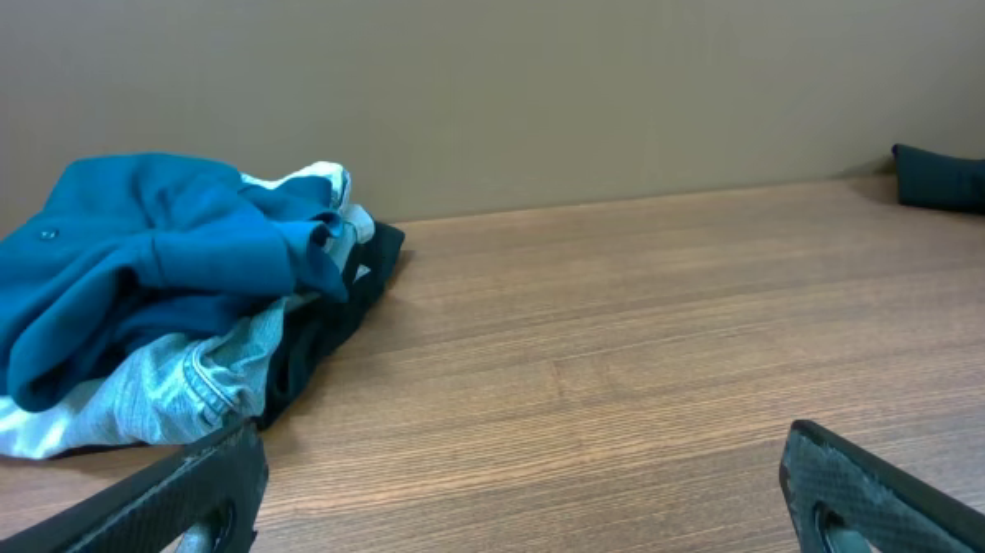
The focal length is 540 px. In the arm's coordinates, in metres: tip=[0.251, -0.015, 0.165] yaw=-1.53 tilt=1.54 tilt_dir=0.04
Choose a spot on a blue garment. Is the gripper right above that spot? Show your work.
Blue garment: pixel (155, 239)
Where the gripper would land: below the picture
Gap right in the picture ~ -0.211 m
Gap up in the picture ~ 0.201 m
Picture right, in the arm's axes = (cos(yaw), sin(yaw)) = (cos(-1.53), sin(-1.53)) = (0.041, -0.999)
Picture up, in the arm's axes = (-sin(yaw), cos(yaw)) = (0.999, 0.041)
Move = gap right * picture right + gap up * picture up = -0.211 * (0.041, -0.999) + 0.201 * (0.999, 0.041) = (0.192, 0.219) m
New position = tip + move = (0.251, -0.015) + (0.192, 0.219) = (0.443, 0.204) m
Distance to move = sqrt(0.192**2 + 0.219**2) = 0.291 m
Lined up (within 0.02 m)? 0.291 >= 0.02, so no
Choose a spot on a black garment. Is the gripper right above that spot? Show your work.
Black garment: pixel (320, 325)
Where the gripper would land: below the picture
Gap right in the picture ~ -0.156 m
Gap up in the picture ~ 0.257 m
Picture right, in the arm's axes = (cos(yaw), sin(yaw)) = (cos(-1.53), sin(-1.53)) = (0.041, -0.999)
Picture up, in the arm's axes = (-sin(yaw), cos(yaw)) = (0.999, 0.041)
Move = gap right * picture right + gap up * picture up = -0.156 * (0.041, -0.999) + 0.257 * (0.999, 0.041) = (0.250, 0.166) m
New position = tip + move = (0.251, -0.015) + (0.250, 0.166) = (0.501, 0.151) m
Distance to move = sqrt(0.250**2 + 0.166**2) = 0.300 m
Lined up (within 0.02 m)? 0.300 >= 0.02, so no
